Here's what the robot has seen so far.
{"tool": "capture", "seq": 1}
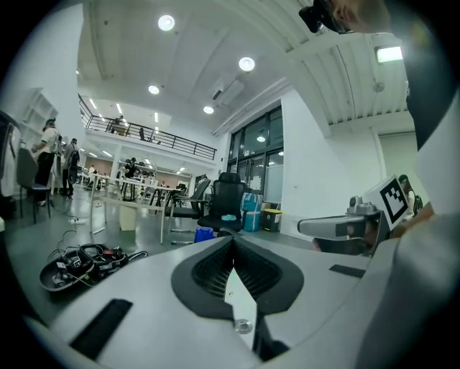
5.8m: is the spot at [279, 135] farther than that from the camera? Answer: no
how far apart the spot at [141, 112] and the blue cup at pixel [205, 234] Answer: 7.59m
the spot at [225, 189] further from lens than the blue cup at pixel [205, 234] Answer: yes
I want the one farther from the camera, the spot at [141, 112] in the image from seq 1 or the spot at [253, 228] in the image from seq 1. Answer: the spot at [141, 112] in the image from seq 1
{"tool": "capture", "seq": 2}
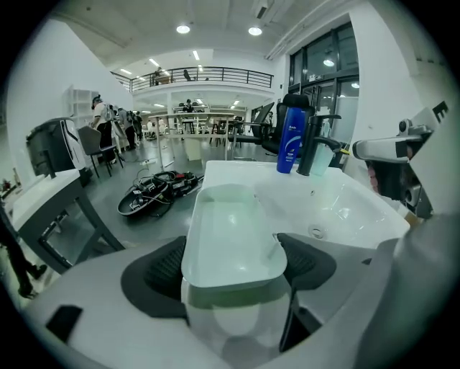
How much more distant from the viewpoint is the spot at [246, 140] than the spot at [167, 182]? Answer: 0.61m
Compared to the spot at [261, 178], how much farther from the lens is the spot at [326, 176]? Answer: 0.05m
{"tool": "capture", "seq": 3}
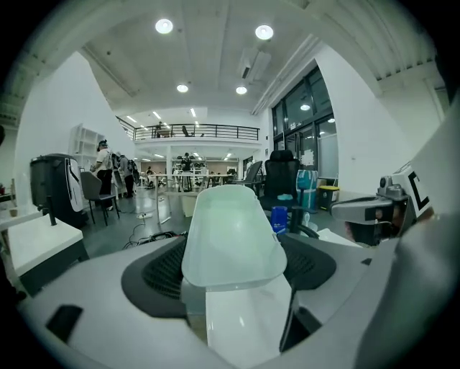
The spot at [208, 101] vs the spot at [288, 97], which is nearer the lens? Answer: the spot at [288, 97]
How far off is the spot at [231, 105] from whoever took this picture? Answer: 5.46m
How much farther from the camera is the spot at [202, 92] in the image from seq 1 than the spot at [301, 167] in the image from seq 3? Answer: 0.55m
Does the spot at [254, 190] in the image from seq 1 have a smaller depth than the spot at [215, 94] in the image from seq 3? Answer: yes
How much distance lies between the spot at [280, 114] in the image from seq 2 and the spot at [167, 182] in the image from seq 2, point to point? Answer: 1.57m
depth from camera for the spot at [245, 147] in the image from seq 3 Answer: 5.70m
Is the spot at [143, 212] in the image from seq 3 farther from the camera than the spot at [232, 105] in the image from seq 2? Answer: no
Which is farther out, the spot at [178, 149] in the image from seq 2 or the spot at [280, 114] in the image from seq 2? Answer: the spot at [178, 149] in the image from seq 2
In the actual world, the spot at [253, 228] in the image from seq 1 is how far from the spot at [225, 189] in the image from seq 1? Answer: 1.34m
